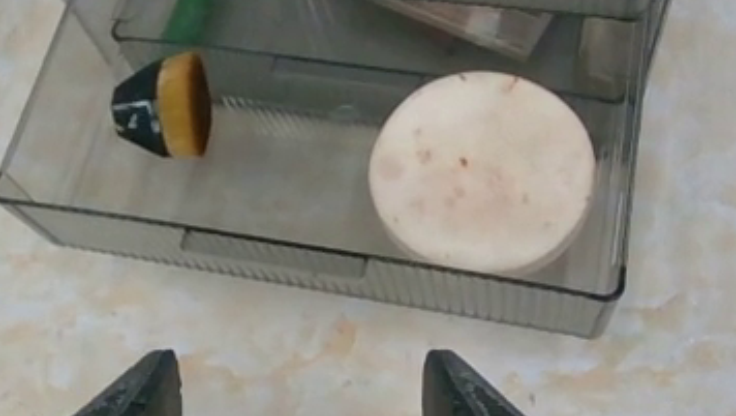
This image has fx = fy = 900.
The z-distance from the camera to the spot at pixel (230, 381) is 16.0 inches.
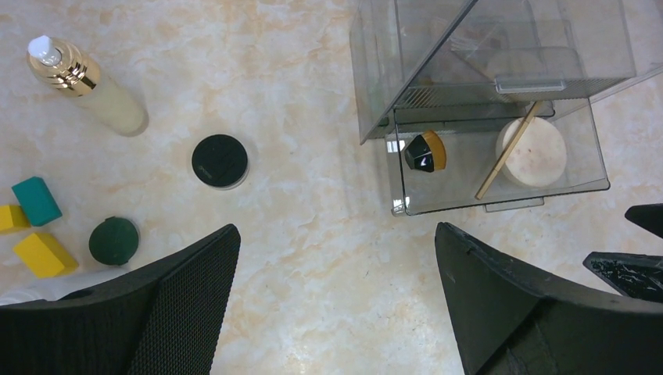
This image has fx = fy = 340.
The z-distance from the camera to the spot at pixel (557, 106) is 16.8 inches.
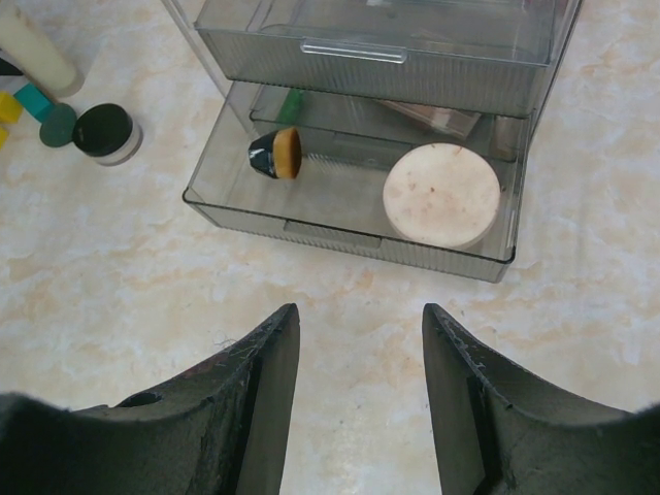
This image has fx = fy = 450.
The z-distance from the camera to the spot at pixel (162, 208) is 18.5 inches.
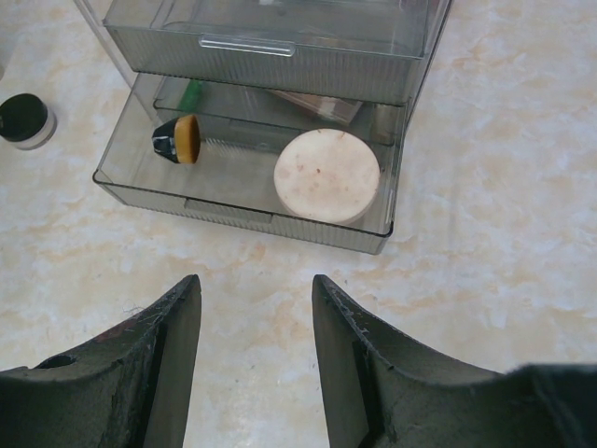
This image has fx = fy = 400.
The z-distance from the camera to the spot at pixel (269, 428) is 13.2 inches.
